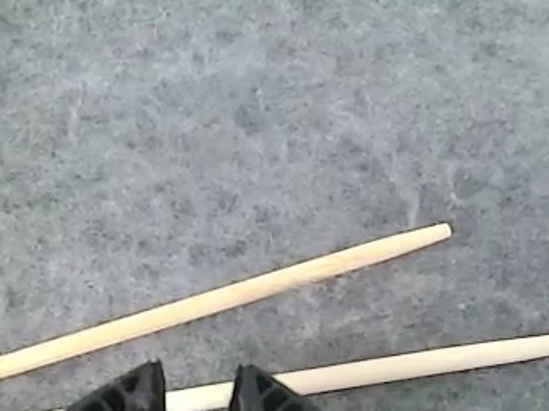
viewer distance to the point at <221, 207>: 195 millimetres
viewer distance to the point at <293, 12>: 226 millimetres
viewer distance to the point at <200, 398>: 169 millimetres
